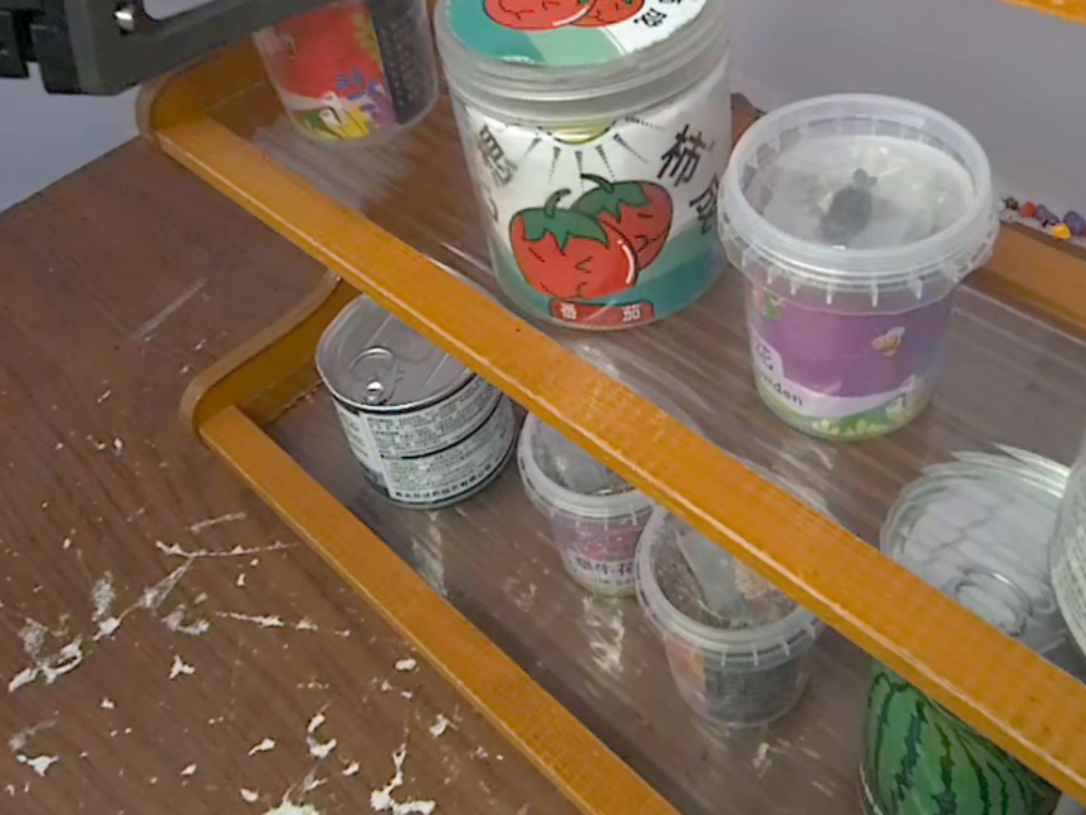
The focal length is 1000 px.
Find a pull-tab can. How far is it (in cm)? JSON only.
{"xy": [406, 412], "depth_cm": 40.2}
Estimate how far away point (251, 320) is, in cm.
56.2
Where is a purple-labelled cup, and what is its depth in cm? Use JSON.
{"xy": [852, 318], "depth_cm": 24.4}
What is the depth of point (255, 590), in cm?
44.3
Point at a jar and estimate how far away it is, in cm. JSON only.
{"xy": [587, 160], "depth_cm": 27.0}
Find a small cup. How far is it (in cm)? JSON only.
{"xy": [587, 512], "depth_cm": 36.4}
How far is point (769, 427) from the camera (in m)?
0.29
